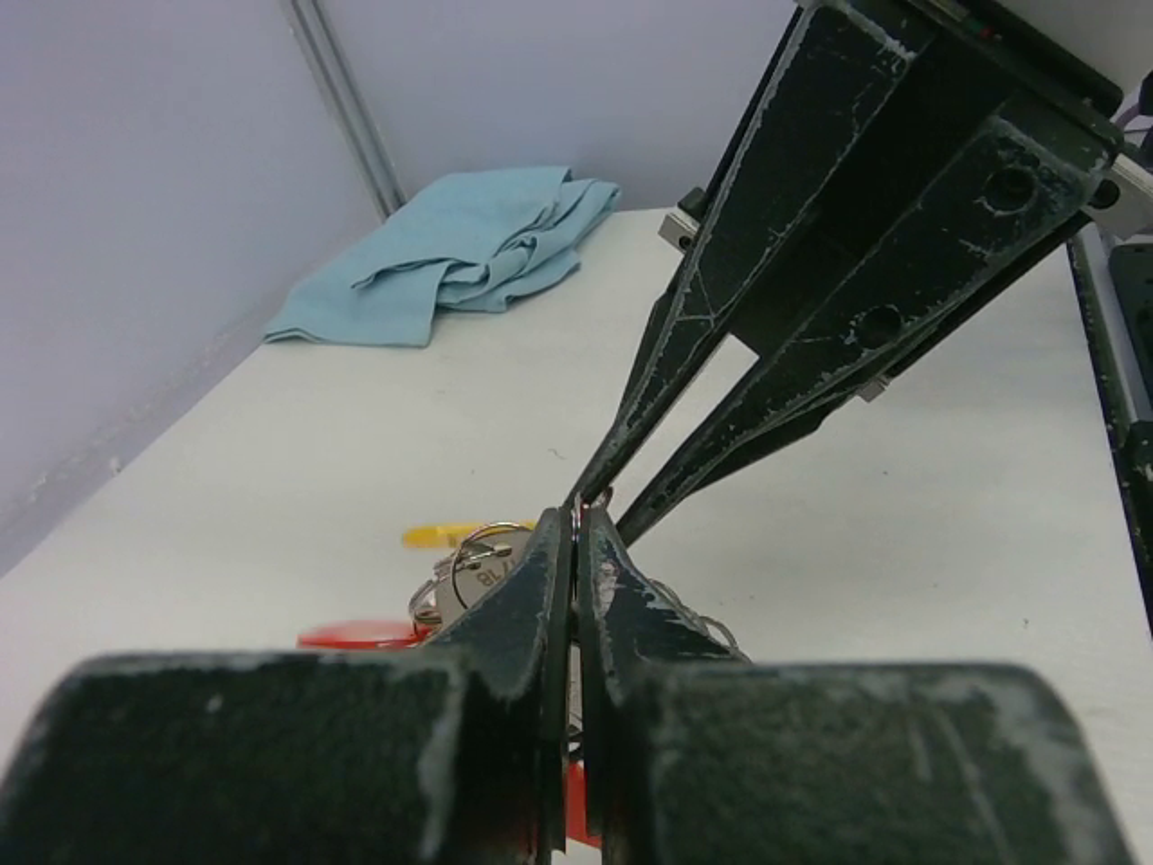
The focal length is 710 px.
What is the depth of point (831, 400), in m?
0.182
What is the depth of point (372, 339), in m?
0.639
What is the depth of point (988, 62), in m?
0.120
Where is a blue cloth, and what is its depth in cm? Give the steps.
Location: (487, 238)
Opposite edges: (295, 336), (597, 180)
Size in the image = √((597 − 295)² + (336 − 180)²) = 340 px
Physical size ≈ 33.8 cm
Depth = focal length × physical size / size in the image = 710 × 33.8 / 340 = 70.6 cm
